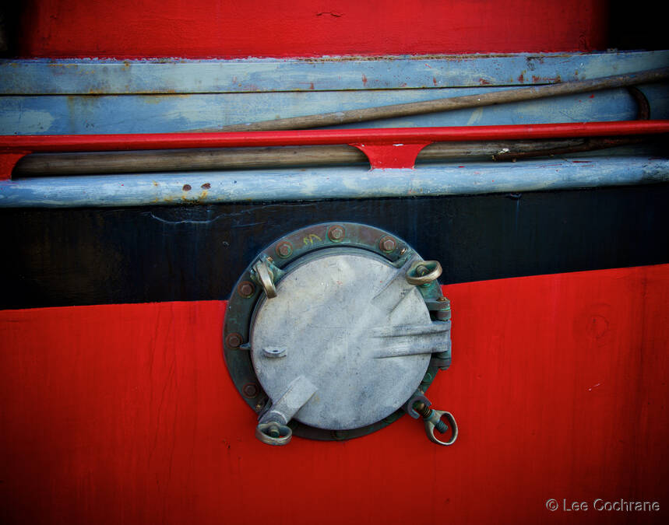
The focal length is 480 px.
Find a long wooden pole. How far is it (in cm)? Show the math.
Pixel: (255, 158)
Endpoints: (18, 166), (582, 142)
Size in the image = sqrt((582 - 18)^2 + (166 - 142)^2) = 565 px
Real size: about 103.2 cm
Depth = focal length * real size / size in the image = 480 * 103.2 / 565 = 87.7 cm
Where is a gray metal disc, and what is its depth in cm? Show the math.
Pixel: (341, 337)
Endpoints: (332, 249), (350, 428)
Size in the image = sqrt((350 - 332)^2 + (428 - 249)^2) = 180 px
Real size: about 31.7 cm
Depth = focal length * real size / size in the image = 480 * 31.7 / 180 = 84.5 cm
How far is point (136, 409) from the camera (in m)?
0.869
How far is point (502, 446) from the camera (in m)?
0.972
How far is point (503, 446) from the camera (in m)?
0.972
